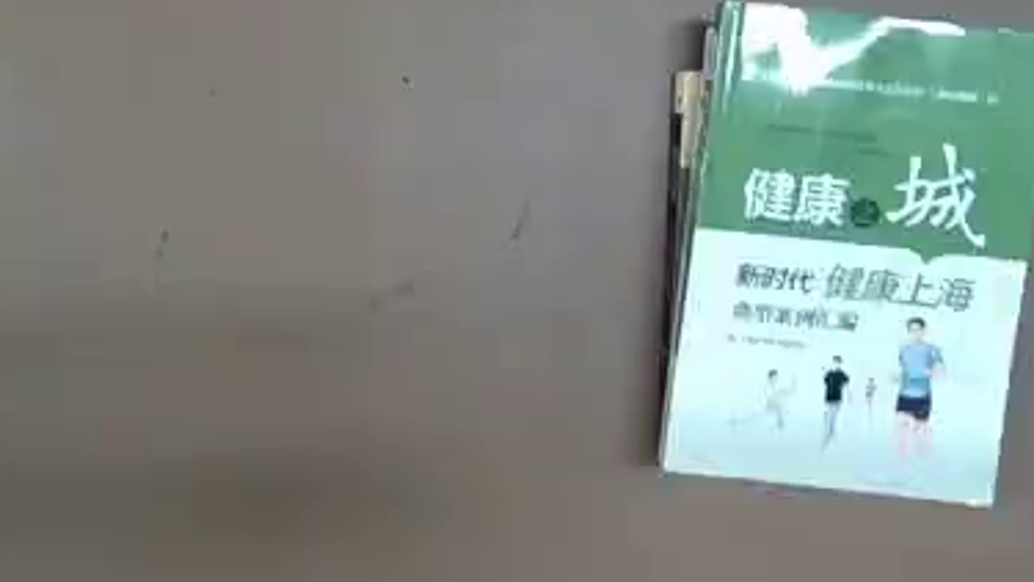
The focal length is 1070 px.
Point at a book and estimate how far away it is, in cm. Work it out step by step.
Position in the image: (878, 144)
Edges: (834, 487), (889, 16)
Size in the image = sqrt((889 - 834)^2 + (487 - 16)^2) = 474 px
Actual size ≈ 23.9 cm
Distance = focal length * actual size / size in the image = 1070 * 23.9 / 474 = 54.0 cm
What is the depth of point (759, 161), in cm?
53.1
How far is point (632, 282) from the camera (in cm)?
57.9
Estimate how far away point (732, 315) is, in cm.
54.4
